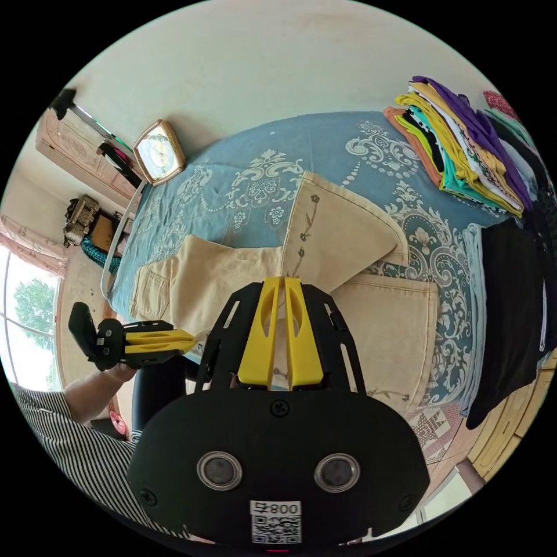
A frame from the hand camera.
1. Let me know the depth of the point at (288, 193). Report lengths in cm.
41.0
2. The point at (388, 347) and the point at (259, 252): which is further from the camera?
point at (259, 252)
3. Need to know the nearer one: the point at (219, 238) or the point at (220, 268).
point at (220, 268)
4. Let me know the depth of the point at (225, 245). Report lengths in cm.
43.7
